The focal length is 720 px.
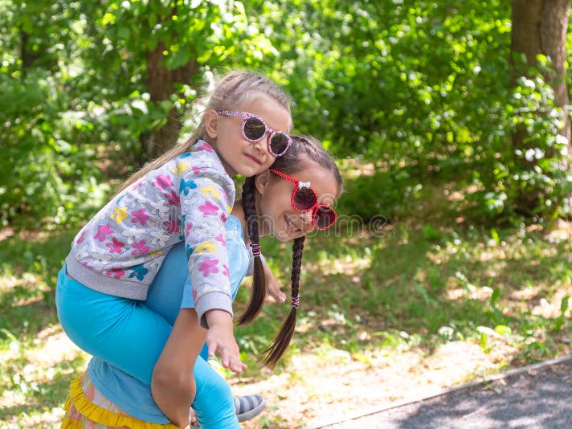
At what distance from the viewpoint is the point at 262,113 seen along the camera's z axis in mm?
2232

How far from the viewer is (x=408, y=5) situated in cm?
736

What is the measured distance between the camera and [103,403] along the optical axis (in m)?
2.15

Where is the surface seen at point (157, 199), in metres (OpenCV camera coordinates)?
(-0.36, -0.04, 2.01)

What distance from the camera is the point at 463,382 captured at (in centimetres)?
376

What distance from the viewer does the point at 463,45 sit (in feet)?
23.6

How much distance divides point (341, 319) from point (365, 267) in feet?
4.08

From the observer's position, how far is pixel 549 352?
403 cm

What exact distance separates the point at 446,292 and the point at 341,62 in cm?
506

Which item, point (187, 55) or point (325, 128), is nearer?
point (187, 55)

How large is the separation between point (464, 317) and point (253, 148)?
2920 millimetres

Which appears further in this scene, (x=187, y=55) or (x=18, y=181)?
(x=18, y=181)

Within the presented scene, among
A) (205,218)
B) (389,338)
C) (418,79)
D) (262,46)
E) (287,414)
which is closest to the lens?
(205,218)

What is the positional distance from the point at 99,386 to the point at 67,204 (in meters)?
6.09

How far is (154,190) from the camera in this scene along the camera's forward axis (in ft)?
6.64

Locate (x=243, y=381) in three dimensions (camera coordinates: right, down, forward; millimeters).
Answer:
(-231, 914, 3925)

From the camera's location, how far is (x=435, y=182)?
7778 mm

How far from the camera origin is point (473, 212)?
696cm

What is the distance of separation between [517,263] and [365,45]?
3452mm

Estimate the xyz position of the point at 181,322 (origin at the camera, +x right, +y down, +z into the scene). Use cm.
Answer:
(-28, 29, 192)

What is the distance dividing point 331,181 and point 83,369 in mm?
2443

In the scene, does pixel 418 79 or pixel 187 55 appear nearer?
pixel 187 55

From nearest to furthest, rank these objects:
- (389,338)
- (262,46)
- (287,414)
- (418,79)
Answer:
1. (287,414)
2. (389,338)
3. (262,46)
4. (418,79)
